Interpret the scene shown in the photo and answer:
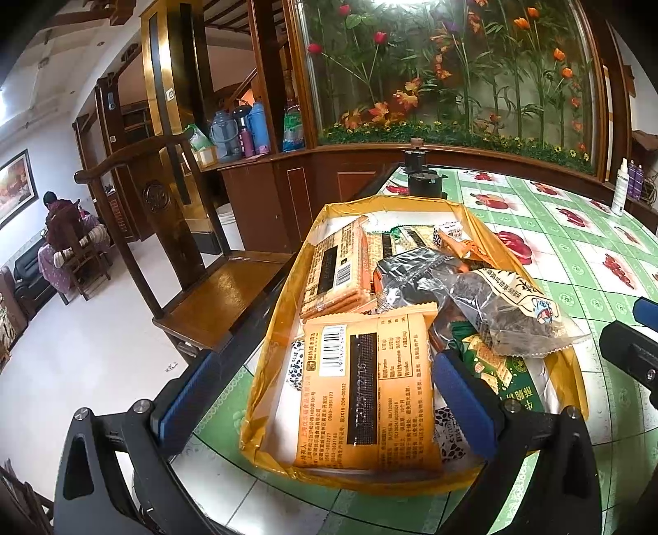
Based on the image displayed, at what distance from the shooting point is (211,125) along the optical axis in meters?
1.331

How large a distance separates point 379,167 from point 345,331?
1.335 metres

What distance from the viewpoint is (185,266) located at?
2.423 ft

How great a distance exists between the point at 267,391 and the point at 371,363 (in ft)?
0.204

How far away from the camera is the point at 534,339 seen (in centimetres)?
9.6

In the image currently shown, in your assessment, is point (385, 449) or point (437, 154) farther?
point (437, 154)

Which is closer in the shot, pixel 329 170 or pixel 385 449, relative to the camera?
pixel 385 449

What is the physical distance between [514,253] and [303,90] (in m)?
1.413

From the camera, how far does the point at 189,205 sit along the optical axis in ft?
6.114

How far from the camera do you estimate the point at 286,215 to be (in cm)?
152.5

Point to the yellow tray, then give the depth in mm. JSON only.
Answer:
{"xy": [263, 371], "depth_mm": 134}

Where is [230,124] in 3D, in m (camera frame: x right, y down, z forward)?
(-0.625, -0.987, 1.342)

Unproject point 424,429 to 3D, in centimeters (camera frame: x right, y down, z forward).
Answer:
(4.5, 7.0, 9.5)

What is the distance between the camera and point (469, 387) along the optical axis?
75 millimetres

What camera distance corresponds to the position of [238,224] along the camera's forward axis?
169.0cm

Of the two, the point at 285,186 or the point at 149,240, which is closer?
the point at 285,186

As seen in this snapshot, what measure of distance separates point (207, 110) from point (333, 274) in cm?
215.8

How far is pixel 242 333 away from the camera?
0.211m
